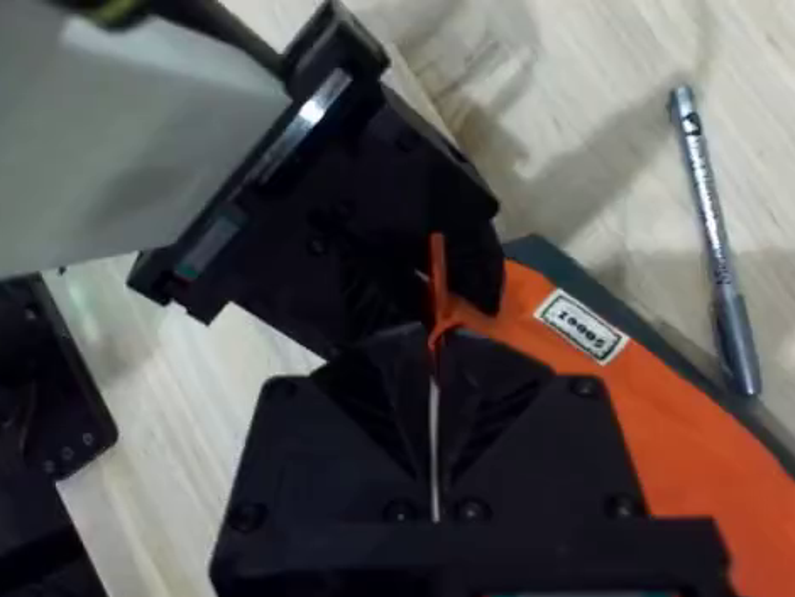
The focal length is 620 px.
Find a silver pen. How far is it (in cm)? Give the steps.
Position in the image: (734, 340)
Edge pixels: (680, 87), (746, 394)
Apparent span = sqrt((746 - 680)^2 + (394 - 87)^2) = 314 px
True span: about 14.1 cm
Distance = focal length * true span / apparent span = 620 * 14.1 / 314 = 27.8 cm
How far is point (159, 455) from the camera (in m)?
0.396
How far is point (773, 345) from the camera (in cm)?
27.8
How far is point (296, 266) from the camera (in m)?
0.204
